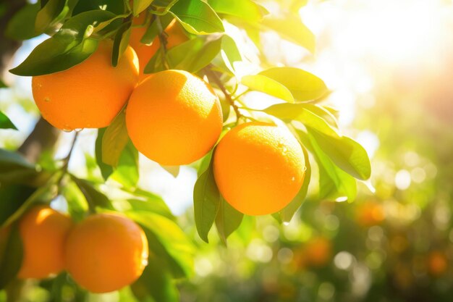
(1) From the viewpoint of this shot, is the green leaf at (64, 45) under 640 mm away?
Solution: yes
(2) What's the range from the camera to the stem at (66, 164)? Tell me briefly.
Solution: Roughly 649 mm from the viewpoint.
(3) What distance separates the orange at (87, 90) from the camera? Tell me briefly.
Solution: Roughly 491 mm.
